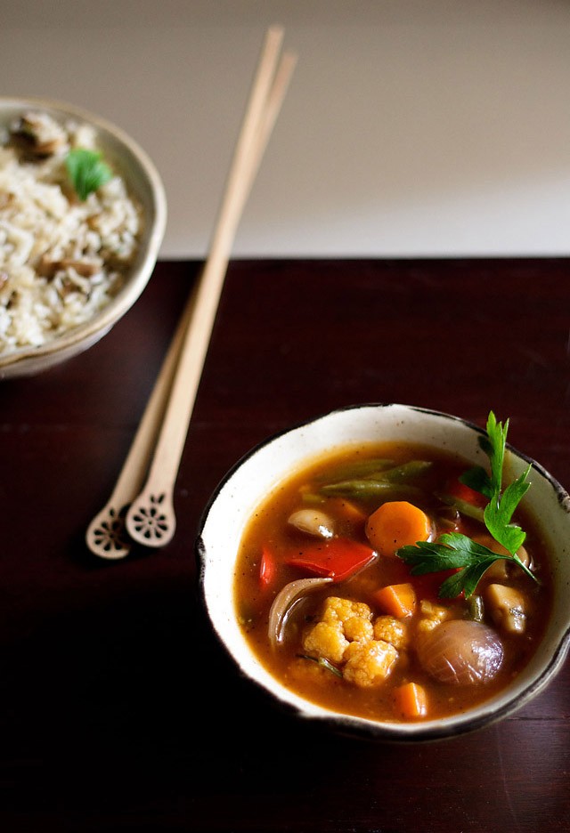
the red bell pepper piece near (333, 558) span ... 3 centimetres
true width of the sliced onion near (461, 652) ... 3 centimetres
the carrot slice near (396, 527) physical width ... 2 centimetres
the mushroom piece near (39, 133) vs the red bell pepper piece near (333, 558) farther ... The mushroom piece
required jaw opening for the mushroom piece near (39, 133) ... 2 centimetres
sensor-to-sliced onion near (461, 652) distance ... 39 centimetres
